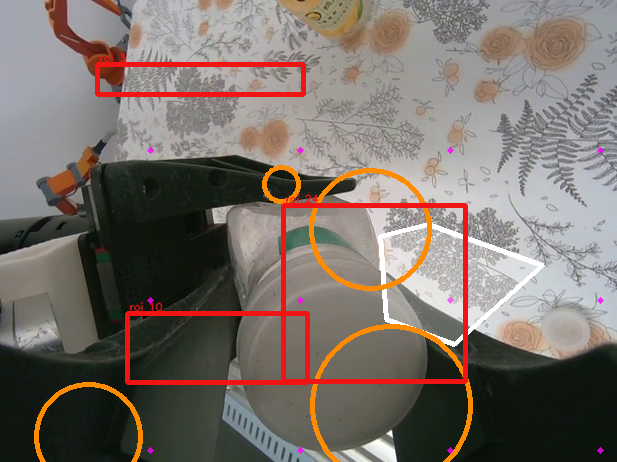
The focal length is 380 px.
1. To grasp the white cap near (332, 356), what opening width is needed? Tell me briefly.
Probably around 4.2 cm.
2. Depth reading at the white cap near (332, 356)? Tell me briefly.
Roughly 8.6 cm.
